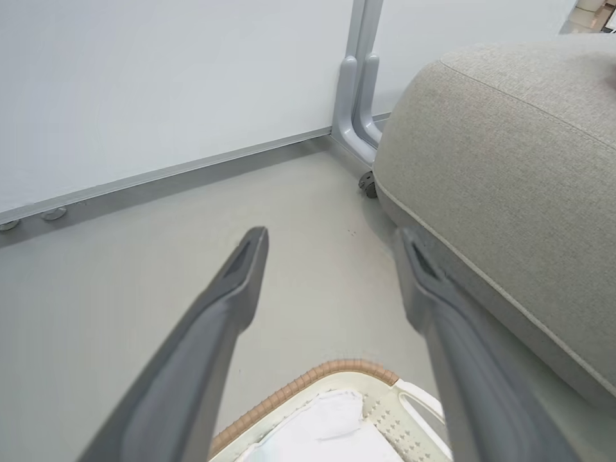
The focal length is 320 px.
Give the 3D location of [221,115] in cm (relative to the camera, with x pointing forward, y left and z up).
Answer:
(56.0, 15.4, 20.8)

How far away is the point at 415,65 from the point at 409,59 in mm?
37

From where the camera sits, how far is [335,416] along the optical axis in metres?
0.328

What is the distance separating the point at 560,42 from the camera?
0.429 meters

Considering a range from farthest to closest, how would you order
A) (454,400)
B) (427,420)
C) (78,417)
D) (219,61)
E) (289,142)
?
(289,142)
(219,61)
(78,417)
(427,420)
(454,400)

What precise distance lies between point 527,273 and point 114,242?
2.049 ft

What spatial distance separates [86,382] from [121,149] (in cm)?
33.8

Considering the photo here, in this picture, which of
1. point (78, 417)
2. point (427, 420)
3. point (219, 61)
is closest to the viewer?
point (427, 420)

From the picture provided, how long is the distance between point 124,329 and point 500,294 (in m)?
0.523

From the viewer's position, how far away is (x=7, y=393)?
0.381 m

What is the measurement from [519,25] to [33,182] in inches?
49.33

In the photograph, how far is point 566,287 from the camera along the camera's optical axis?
1.112ft

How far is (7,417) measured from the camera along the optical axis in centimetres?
36.5

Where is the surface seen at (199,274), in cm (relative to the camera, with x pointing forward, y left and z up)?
(51.9, 17.5, -7.0)

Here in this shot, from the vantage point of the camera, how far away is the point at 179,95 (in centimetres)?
49.6

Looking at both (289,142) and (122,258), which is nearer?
(122,258)

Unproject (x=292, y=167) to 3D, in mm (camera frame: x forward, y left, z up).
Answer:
(731, 35, 148)

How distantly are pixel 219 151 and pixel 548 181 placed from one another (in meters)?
0.527

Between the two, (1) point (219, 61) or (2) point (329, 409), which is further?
(1) point (219, 61)

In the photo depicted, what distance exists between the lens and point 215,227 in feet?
1.928

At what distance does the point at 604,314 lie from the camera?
1.035 ft

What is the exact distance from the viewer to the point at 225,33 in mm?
472

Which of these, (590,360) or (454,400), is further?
(590,360)
